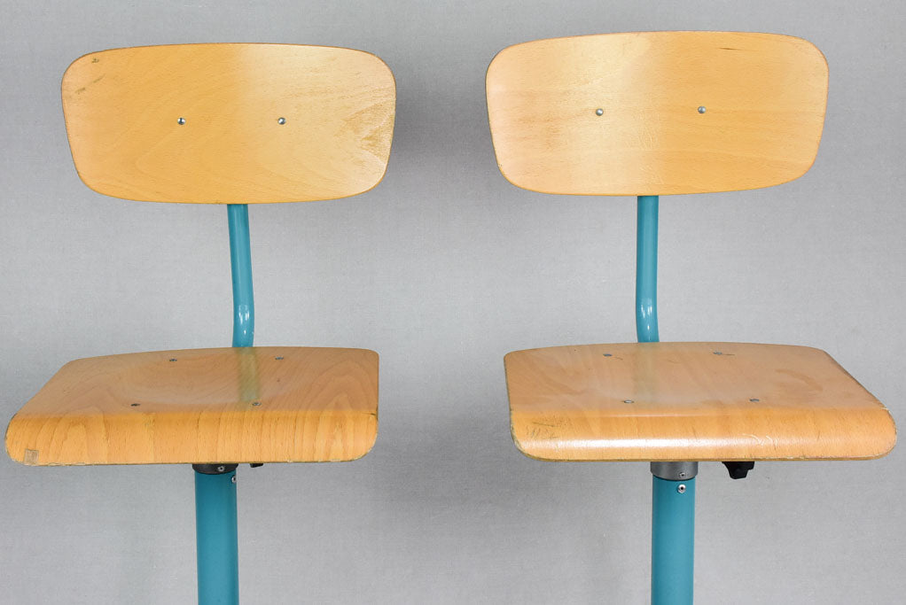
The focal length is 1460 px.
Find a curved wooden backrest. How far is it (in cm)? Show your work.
Position in the image: (658, 111)
Edges: (489, 119), (823, 105)
Apparent size = √((823 − 489)² + (119 − 105)²) = 334 px
Physical size ≈ 36.5 cm
Distance = focal length × physical size / apparent size = 1460 × 36.5 / 334 = 159.6 cm
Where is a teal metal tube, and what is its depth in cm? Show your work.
Position in the image: (646, 270)
Edges: (646, 340), (648, 196)
Apparent size = √((648 − 646)² + (340 − 196)²) = 144 px
Physical size ≈ 16.0 cm
Distance = focal length × physical size / apparent size = 1460 × 16.0 / 144 = 162.2 cm
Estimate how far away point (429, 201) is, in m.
1.875
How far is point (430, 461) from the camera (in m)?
1.928
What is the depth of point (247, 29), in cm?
183.2
